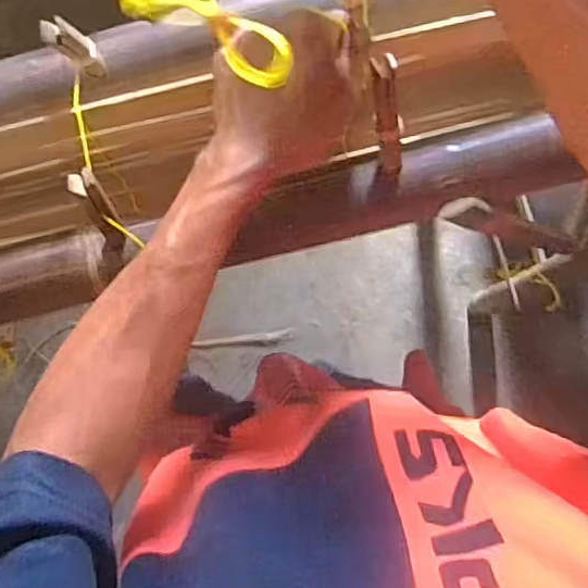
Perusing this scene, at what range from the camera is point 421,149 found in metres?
0.438

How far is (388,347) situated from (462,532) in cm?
97.6

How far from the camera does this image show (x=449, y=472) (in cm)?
31.4

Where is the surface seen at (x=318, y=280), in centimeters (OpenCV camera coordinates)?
(3.9, -2.9, 130.9)

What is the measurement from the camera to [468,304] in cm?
129.0

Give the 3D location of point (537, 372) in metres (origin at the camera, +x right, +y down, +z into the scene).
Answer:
(0.419, 0.133, 1.268)

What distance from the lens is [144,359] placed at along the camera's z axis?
12.61 inches

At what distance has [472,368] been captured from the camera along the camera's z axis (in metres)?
1.302

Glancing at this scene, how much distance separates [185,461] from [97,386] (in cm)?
13.3

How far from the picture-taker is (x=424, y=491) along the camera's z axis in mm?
317

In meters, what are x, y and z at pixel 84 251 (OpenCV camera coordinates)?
(-0.136, -0.028, 0.415)

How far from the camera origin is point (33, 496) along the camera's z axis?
0.956 feet

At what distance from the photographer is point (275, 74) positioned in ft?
0.928

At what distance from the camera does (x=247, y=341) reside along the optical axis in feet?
4.291
